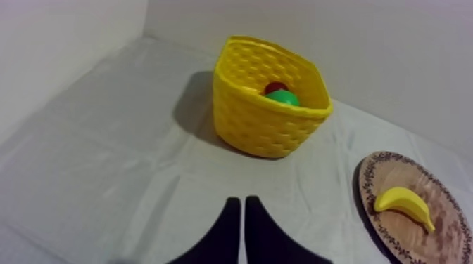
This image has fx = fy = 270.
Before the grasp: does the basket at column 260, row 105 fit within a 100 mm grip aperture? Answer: nope
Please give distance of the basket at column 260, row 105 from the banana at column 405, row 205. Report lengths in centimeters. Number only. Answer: 30.1
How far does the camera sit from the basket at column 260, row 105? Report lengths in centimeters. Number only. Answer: 33.6
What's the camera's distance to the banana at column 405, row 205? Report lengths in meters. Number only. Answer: 0.383
